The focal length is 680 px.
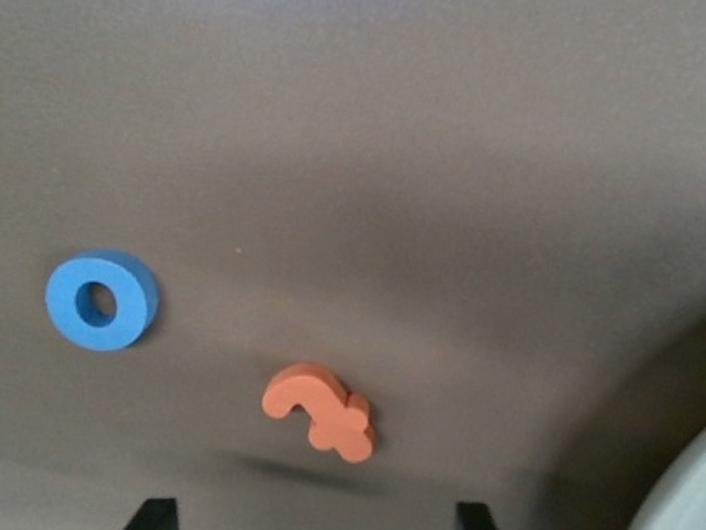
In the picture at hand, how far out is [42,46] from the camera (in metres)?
0.153

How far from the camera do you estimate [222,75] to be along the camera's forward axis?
15.3cm

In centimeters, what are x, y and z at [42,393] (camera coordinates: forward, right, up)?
(17.9, -8.3, -3.4)

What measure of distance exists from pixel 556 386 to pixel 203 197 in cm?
10.0

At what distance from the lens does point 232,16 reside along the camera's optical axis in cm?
14.9

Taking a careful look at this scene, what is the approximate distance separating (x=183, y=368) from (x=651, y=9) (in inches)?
5.46

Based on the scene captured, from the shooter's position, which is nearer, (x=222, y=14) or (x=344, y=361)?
(x=222, y=14)

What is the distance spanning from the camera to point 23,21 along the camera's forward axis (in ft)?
0.499

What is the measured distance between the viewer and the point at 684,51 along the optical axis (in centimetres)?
14.6

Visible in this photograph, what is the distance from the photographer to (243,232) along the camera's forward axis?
0.164 metres

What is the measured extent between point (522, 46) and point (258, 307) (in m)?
0.087

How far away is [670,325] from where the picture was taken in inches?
6.46

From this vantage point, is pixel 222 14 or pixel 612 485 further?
pixel 612 485

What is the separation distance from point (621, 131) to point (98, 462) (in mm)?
159

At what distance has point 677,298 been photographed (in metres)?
0.162

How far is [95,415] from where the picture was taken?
18.1cm

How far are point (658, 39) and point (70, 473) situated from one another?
0.605 ft

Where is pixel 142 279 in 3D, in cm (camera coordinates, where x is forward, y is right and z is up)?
(16.4, -5.1, -0.4)

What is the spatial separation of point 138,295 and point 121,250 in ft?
0.042

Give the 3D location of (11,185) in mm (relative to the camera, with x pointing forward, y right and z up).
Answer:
(163, -82, 19)

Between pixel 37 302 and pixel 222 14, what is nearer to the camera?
pixel 222 14
